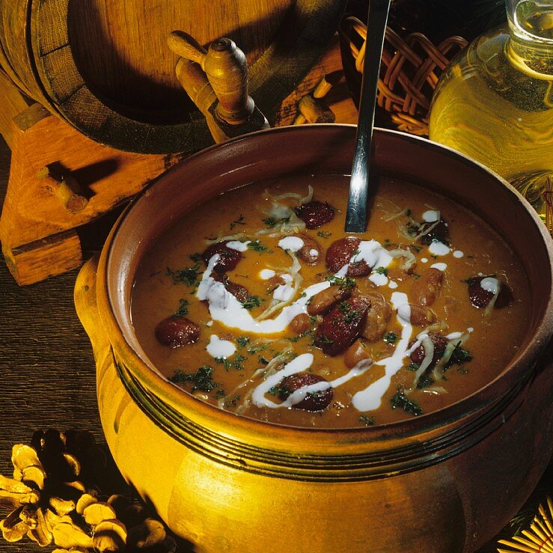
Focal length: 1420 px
### What is the depth value of the golden glazed pottery @ column 330, row 471, in inches? Digits only.
25.4

